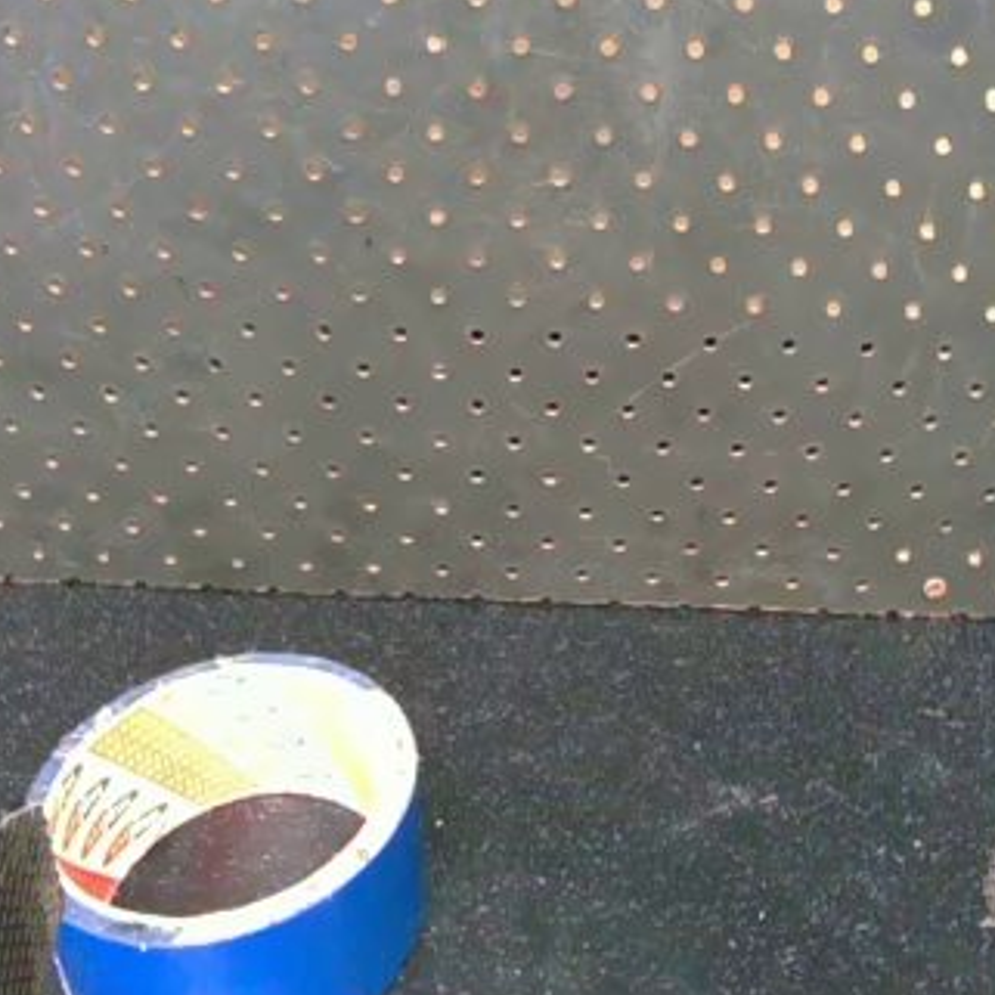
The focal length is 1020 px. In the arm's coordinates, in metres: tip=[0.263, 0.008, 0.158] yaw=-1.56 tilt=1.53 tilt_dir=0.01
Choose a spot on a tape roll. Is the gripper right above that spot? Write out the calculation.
Tape roll: at (243, 853)
Going straight down, the gripper lands: below the image
Offset right in the image ≈ -0.078 m
Offset up in the image ≈ 0.119 m
Image right, in the arm's axes = (cos(yaw), sin(yaw)) = (cos(-1.56), sin(-1.56)) = (0.011, -1.000)
Image up, in the arm's axes = (-sin(yaw), cos(yaw)) = (1.000, 0.011)
Move = offset right × image right + offset up × image up = -0.078 × (0.011, -1.000) + 0.119 × (1.000, 0.011) = (0.118, 0.079) m
Goal = tip + move = (0.263, 0.008) + (0.118, 0.079) = (0.381, 0.087) m
Length of the move = √(0.118² + 0.079²) = 0.142 m
Lined up (within 0.02 m)? 0.142 ≥ 0.02, so no
